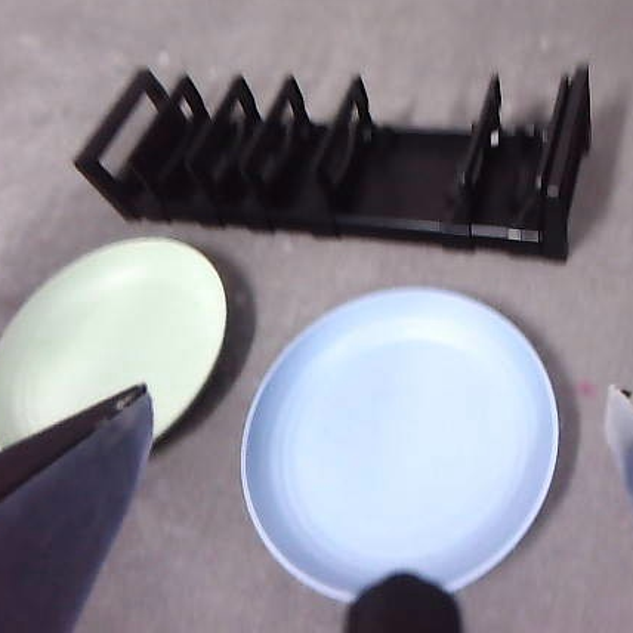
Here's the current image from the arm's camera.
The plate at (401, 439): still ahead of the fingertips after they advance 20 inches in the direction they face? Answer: No.
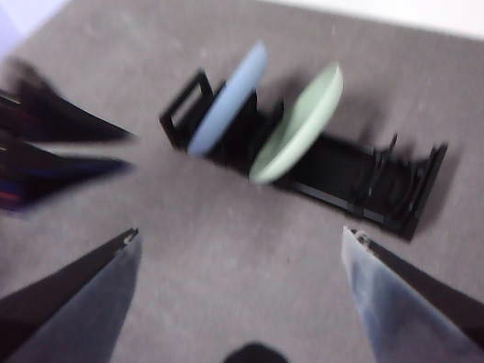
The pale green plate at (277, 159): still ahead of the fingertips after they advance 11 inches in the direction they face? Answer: Yes.
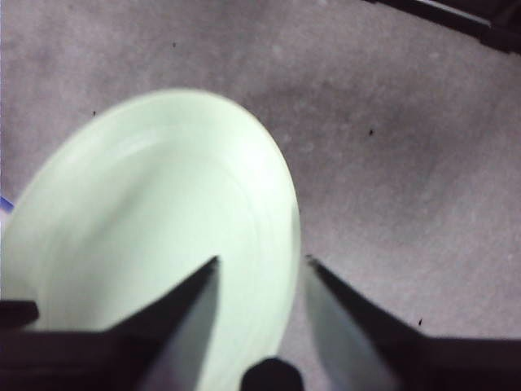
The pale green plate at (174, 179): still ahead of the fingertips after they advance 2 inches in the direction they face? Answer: Yes.
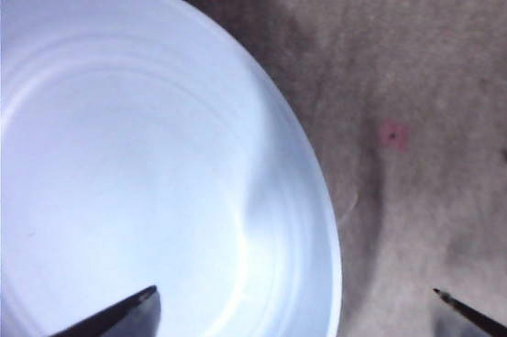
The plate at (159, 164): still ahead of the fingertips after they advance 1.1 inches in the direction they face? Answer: Yes.
